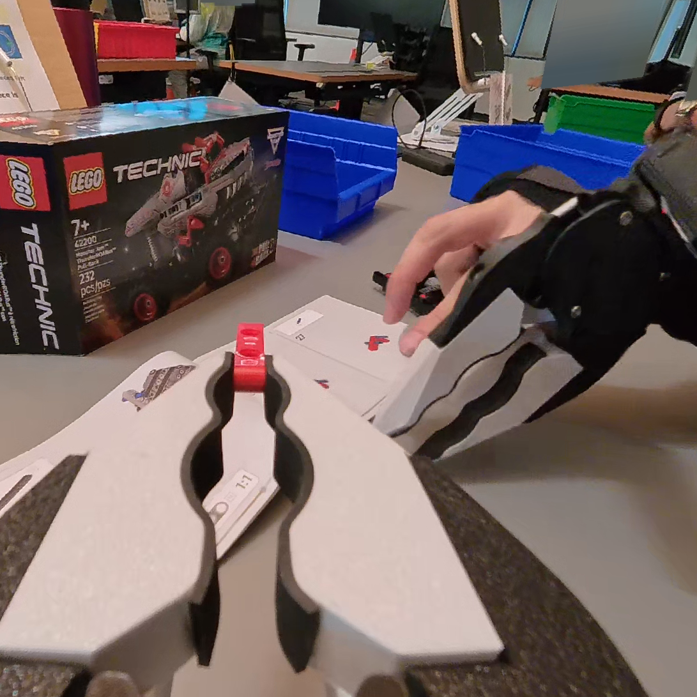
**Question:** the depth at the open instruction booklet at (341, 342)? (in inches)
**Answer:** 17 in

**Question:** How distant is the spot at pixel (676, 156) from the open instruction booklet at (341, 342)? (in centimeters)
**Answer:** 23 cm

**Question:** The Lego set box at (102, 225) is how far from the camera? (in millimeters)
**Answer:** 330 mm

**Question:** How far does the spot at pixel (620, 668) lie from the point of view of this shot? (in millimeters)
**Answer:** 66 mm

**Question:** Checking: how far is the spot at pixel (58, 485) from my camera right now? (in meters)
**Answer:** 0.08 m

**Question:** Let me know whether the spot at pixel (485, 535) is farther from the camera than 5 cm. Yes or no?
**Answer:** yes

